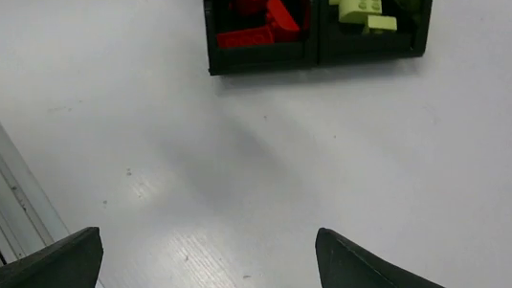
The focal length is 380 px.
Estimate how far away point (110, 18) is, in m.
0.501
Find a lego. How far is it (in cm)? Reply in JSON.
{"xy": [357, 6], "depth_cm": 45.8}
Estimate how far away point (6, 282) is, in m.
0.089
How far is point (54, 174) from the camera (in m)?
0.400
